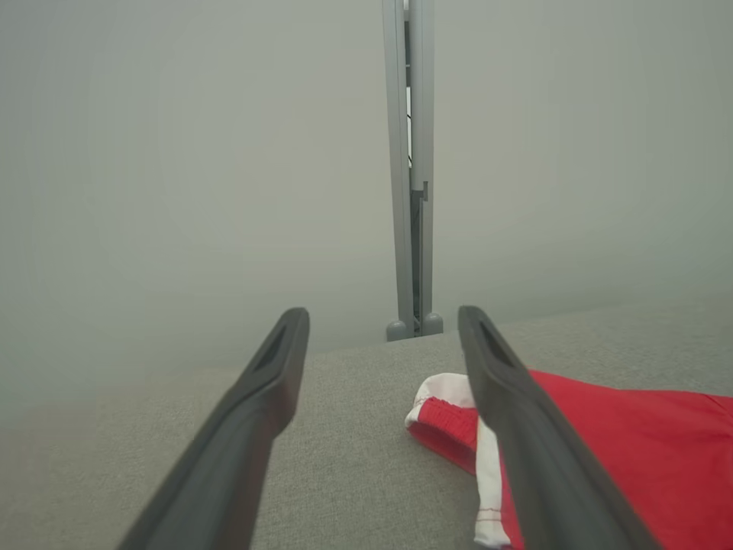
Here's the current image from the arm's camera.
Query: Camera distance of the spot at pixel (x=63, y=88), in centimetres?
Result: Maybe 53.9 centimetres.
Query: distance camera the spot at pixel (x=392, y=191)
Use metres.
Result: Estimated at 0.646 metres.
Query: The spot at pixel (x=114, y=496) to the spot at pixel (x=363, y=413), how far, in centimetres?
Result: I get 19.4 centimetres.
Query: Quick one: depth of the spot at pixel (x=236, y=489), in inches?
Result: Its depth is about 2.4 inches.
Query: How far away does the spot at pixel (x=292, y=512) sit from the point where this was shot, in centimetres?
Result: 24.1 centimetres.
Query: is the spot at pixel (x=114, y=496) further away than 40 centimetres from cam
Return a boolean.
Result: False
